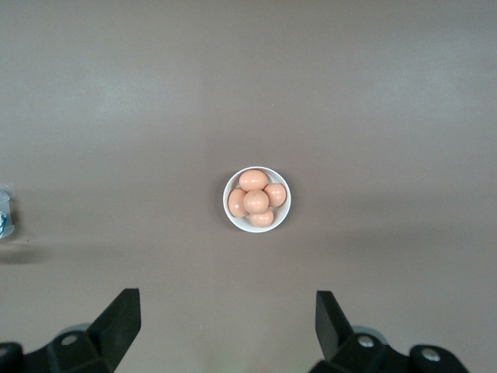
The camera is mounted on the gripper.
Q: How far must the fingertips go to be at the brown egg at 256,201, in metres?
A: ~0.345 meters
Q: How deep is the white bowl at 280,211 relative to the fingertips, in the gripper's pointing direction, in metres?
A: ~0.379 meters
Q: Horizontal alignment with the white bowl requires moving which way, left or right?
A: Right
